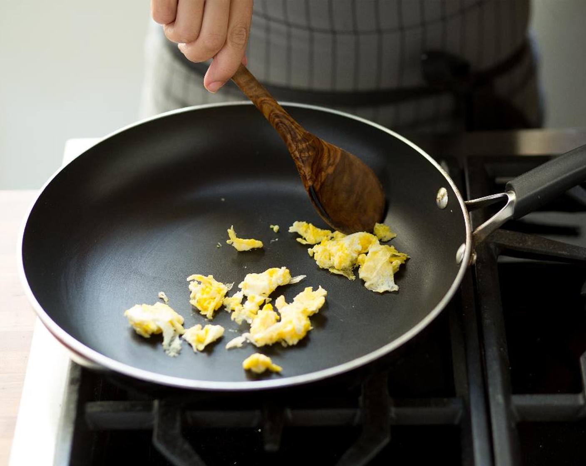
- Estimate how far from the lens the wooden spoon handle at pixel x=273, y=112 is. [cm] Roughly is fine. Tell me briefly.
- Close to 69cm.
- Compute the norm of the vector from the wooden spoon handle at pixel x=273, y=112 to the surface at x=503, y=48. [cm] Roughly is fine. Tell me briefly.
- About 26cm.
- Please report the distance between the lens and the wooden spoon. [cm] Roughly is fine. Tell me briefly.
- The camera is 70cm from the wooden spoon.
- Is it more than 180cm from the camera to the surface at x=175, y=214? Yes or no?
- no
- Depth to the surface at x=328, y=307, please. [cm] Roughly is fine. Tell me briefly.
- Depth: 66cm.
